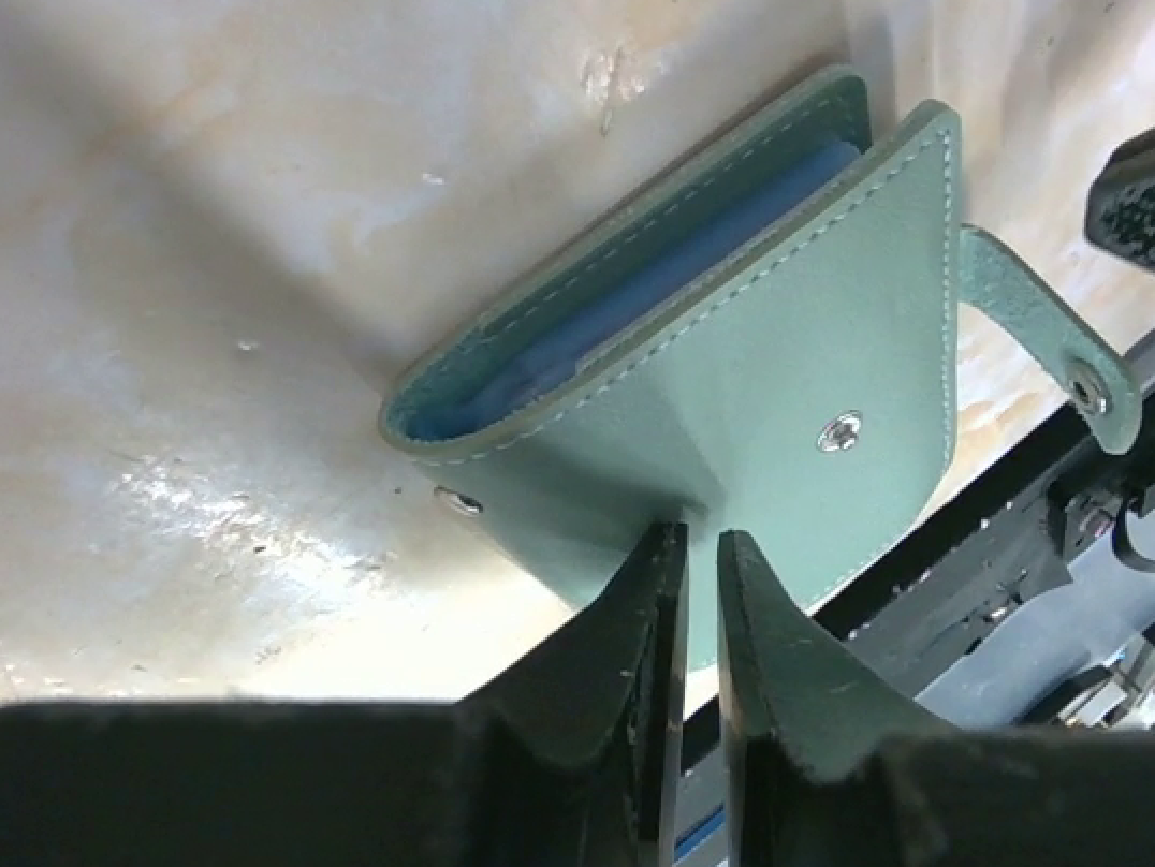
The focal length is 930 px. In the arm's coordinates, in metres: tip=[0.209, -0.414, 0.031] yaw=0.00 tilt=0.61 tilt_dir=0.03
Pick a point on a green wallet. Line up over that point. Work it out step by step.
Green wallet: at (750, 415)
Spot straight below the gripper: (638, 481)
Error right in the picture ≈ 0.009 m
Error up in the picture ≈ 0.028 m
Picture right, in the arm's axes = (cos(yaw), sin(yaw)) = (cos(0.00), sin(0.00)) = (1.000, 0.000)
Picture up, in the arm's axes = (-sin(yaw), cos(yaw)) = (0.000, 1.000)
Move = error right · picture right + error up · picture up = 0.009 · (1.000, 0.000) + 0.028 · (0.000, 1.000) = (0.009, 0.028) m
Target = tip + move = (0.209, -0.414) + (0.009, 0.028) = (0.218, -0.386) m
Length of the move = √(0.009² + 0.028²) = 0.029 m
Already lined up (within 0.02 m)? 0.029 ≥ 0.02, so no
